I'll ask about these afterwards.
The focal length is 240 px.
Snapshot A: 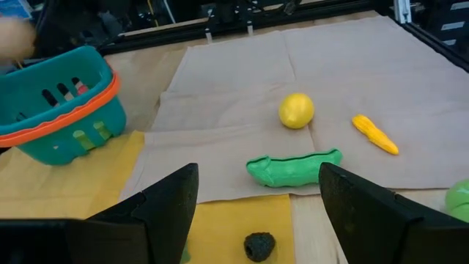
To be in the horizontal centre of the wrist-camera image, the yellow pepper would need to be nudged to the left.
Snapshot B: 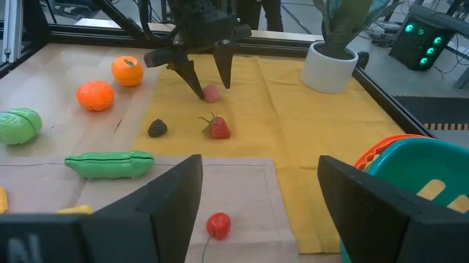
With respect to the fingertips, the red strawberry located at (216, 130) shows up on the left side of the frame.
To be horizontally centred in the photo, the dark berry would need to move right.
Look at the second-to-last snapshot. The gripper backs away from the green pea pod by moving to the left.
